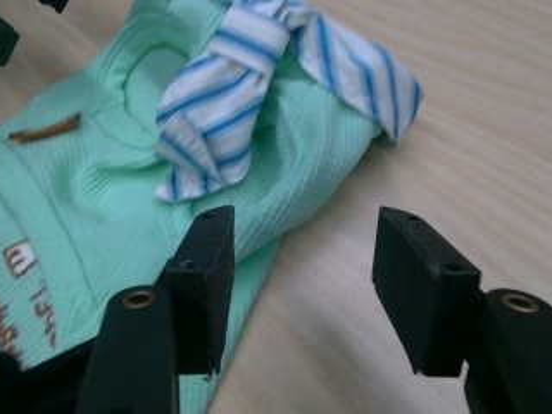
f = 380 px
Question: Can you tell how far pixel (502, 306) is from the camera?
A. 10 centimetres
B. 7 centimetres
C. 14 centimetres
Answer: B

Question: How far does pixel (347, 26) lie from the point of view of this shot?
A. 22 centimetres
B. 39 centimetres
Answer: A

Question: Tell me the distance from the viewpoint to pixel (116, 216).
A. 16 centimetres
B. 8 centimetres
Answer: A

Question: What distance is pixel (299, 106) from the camera at?
A. 55 centimetres
B. 29 centimetres
C. 15 centimetres
Answer: C

Question: what is distance between pixel (299, 106) and pixel (502, 306)
A. 18 centimetres
B. 11 centimetres
Answer: B

Question: depth from camera for pixel (514, 149)
A. 17 centimetres
B. 9 centimetres
Answer: A

Question: How far does the camera sit from pixel (78, 199)?
A. 17 centimetres
B. 9 centimetres
Answer: A

Question: Tell me if pixel (2, 333) is nearer to the camera than 9 centimetres.
A. No
B. Yes
Answer: A

